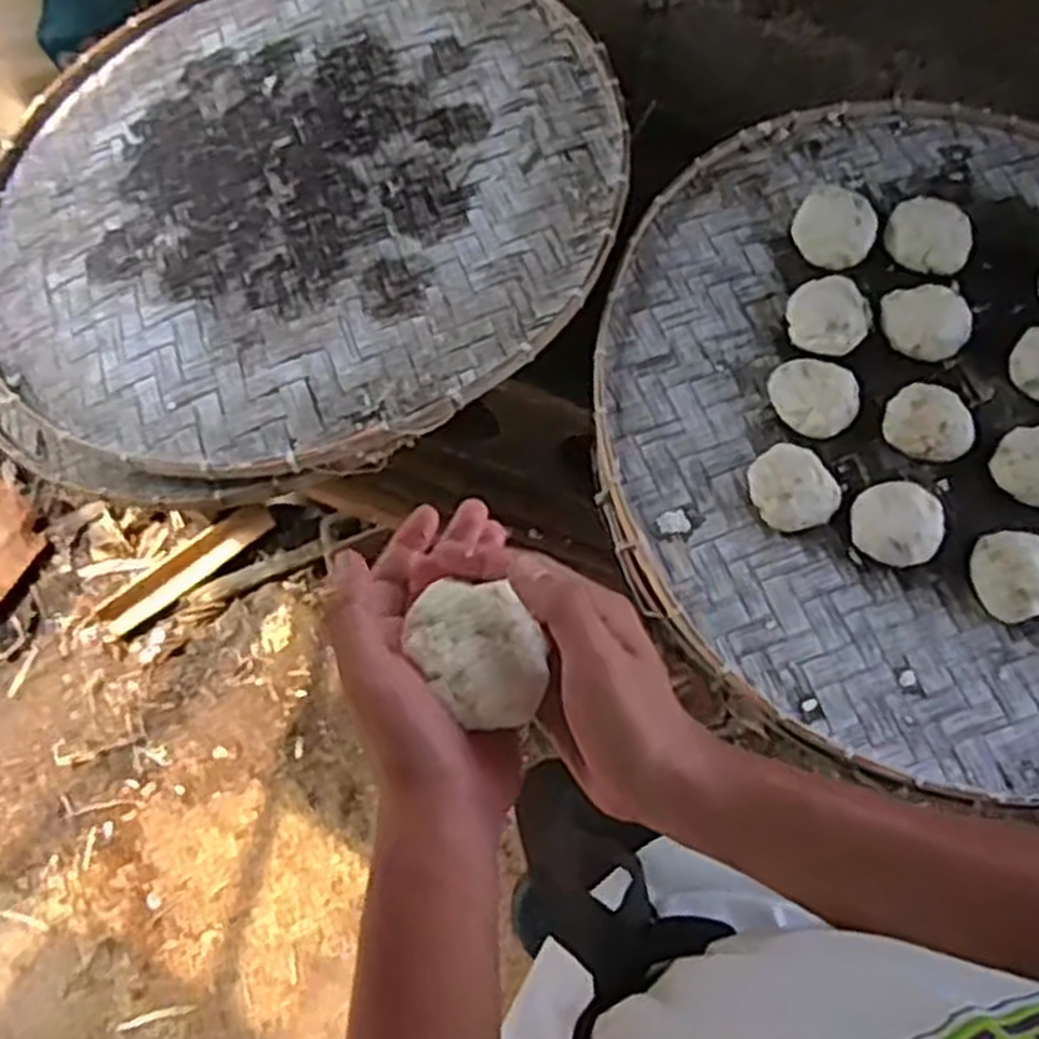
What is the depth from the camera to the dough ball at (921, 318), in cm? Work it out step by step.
Edge pixels: (879, 322), (973, 322)
Real size parallel to the image plane ≈ 9.1 cm
Size in the image = 973 - 879 = 94 px
Focal length ≈ 940 px
Distance from the camera = focal length * real size / size in the image = 940 * 9.1 / 94 = 91.0 cm
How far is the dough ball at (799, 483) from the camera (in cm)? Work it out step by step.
Edge pixels: (747, 491), (842, 491)
Real size parallel to the image plane ≈ 8.6 cm
Size in the image = 842 - 747 = 95 px
Distance from the camera = focal length * real size / size in the image = 940 * 8.6 / 95 = 85.1 cm
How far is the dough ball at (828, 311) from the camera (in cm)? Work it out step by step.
Edge pixels: (784, 317), (872, 317)
Real size parallel to the image plane ≈ 8.6 cm
Size in the image = 872 - 784 = 88 px
Distance from the camera = focal length * real size / size in the image = 940 * 8.6 / 88 = 91.9 cm
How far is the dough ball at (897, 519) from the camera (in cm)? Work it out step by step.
Edge pixels: (848, 524), (946, 524)
Real size parallel to the image plane ≈ 8.6 cm
Size in the image = 946 - 848 = 98 px
Distance from the camera = focal length * real size / size in the image = 940 * 8.6 / 98 = 82.5 cm
